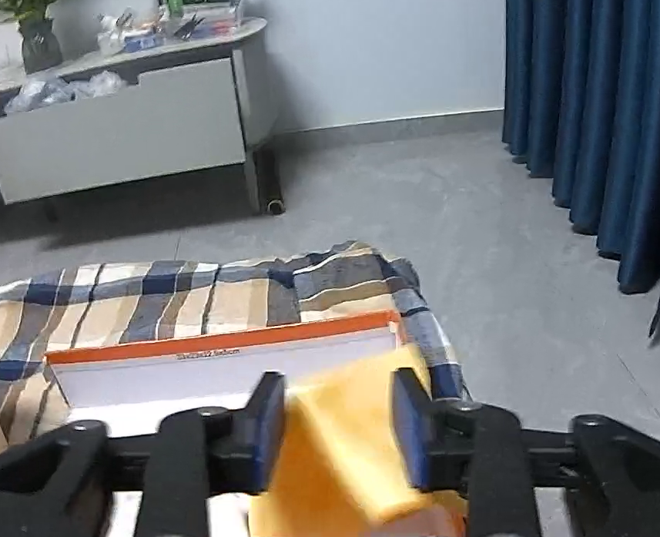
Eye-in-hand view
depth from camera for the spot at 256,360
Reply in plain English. Measured from the camera, the spot at 256,360 is 35.4 centimeters away.
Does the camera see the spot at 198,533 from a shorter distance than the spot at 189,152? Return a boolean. true
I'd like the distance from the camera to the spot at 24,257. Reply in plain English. The camera sees the spot at 24,257 at a depth of 139.0 centimeters.
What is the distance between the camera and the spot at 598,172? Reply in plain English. Seen from the camera, the spot at 598,172 lies at a depth of 112.4 centimeters.
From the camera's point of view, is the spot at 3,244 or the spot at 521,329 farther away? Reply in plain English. Ranking the spot at 521,329 and the spot at 3,244 by depth, the farther comes out as the spot at 3,244.
